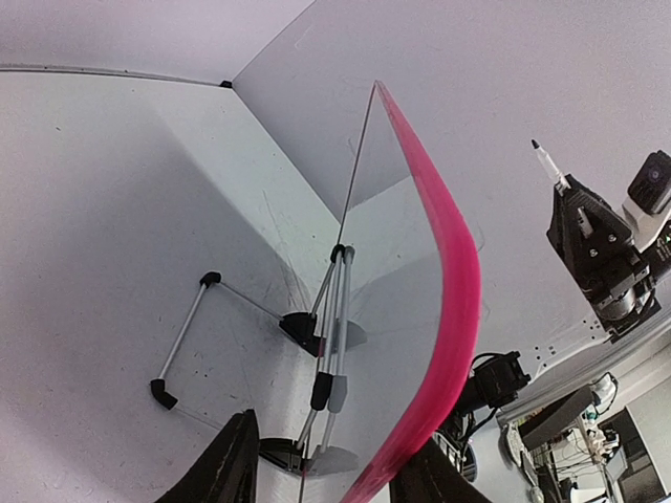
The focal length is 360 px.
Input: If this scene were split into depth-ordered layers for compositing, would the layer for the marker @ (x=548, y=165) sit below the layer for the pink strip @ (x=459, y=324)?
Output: yes
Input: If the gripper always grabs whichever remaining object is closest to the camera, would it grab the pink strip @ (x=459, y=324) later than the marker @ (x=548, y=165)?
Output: no
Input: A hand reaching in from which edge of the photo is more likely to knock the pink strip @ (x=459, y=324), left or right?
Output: right
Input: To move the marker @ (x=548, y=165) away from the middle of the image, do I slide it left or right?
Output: right
